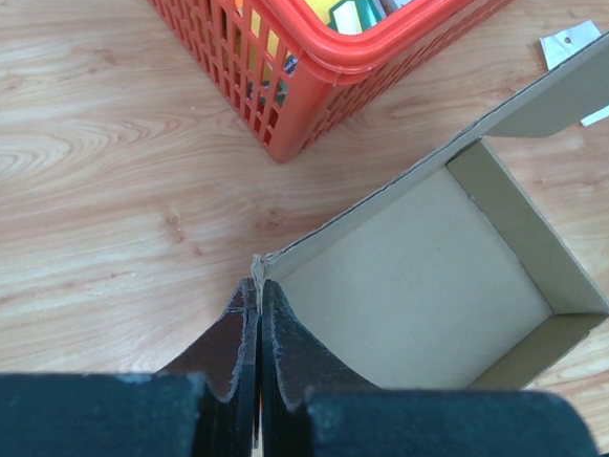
<question>Estimate the camera's range to the spot at pixel (124, 109).
A. 42 centimeters
B. 23 centimeters</question>
<answer>A</answer>
<question>Report the depth value at the spot at pixel (590, 200).
A. 31 centimeters
B. 49 centimeters</question>
<answer>B</answer>
<question>How far is the spot at pixel (588, 199) from where the picture was taken?
A. 23 centimeters
B. 225 centimeters
C. 49 centimeters
D. 105 centimeters</question>
<answer>C</answer>
<question>How far back from the lens is the spot at pixel (60, 133)?
A. 40 centimeters
B. 19 centimeters</question>
<answer>A</answer>
<question>Quick check: how far is the spot at pixel (60, 133) from the spot at pixel (429, 109)?
A. 123 centimeters
B. 227 centimeters
C. 67 centimeters
D. 36 centimeters</question>
<answer>D</answer>
<question>What depth would a depth sensor at the camera report for the spot at pixel (3, 5)?
A. 41 centimeters
B. 23 centimeters
C. 13 centimeters</question>
<answer>A</answer>
